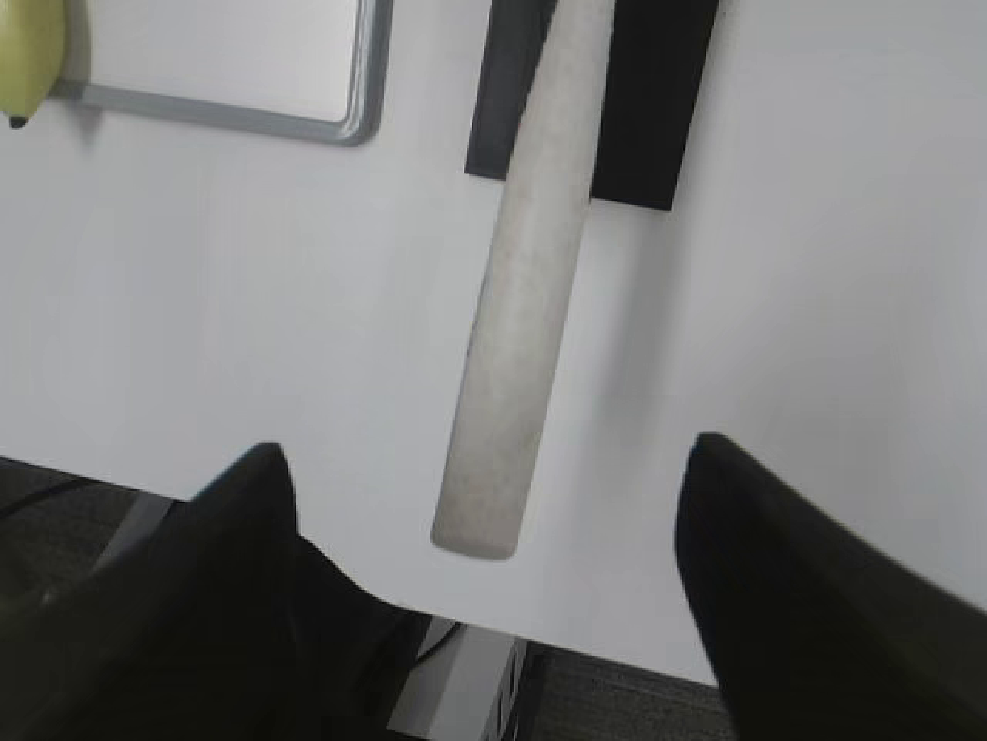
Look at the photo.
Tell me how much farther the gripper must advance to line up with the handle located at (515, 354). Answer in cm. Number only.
3.3

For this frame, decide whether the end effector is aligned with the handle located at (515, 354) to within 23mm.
Yes.

